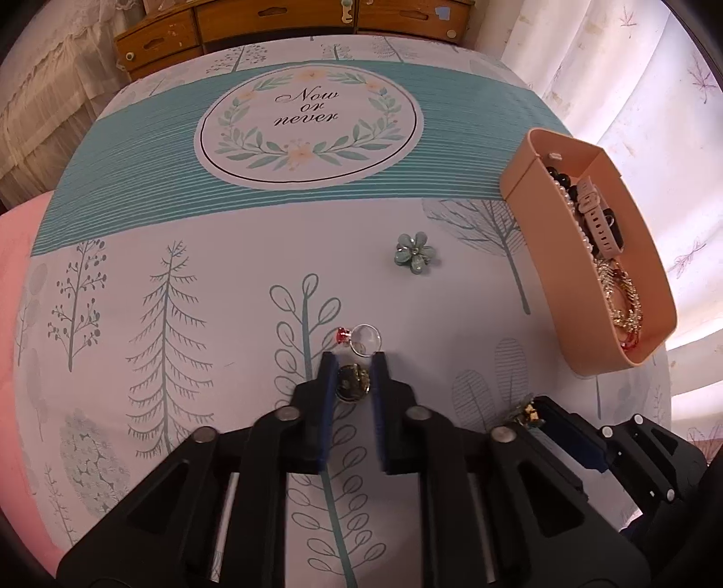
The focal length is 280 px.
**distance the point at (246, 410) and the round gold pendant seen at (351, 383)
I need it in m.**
The round gold pendant seen at (351, 383) lies at a distance from the point at (246, 410) of about 0.055 m.

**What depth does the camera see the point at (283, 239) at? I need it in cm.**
Along the camera's viewing axis, the point at (283, 239) is 15.5 cm out.

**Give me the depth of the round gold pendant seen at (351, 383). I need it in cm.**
The range from the camera to the round gold pendant seen at (351, 383) is 12.7 cm.

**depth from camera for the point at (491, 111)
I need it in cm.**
The camera sees the point at (491, 111) at a depth of 23.1 cm.

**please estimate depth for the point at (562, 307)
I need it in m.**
Along the camera's viewing axis, the point at (562, 307) is 0.136 m out.

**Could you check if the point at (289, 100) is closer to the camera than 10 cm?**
Nope

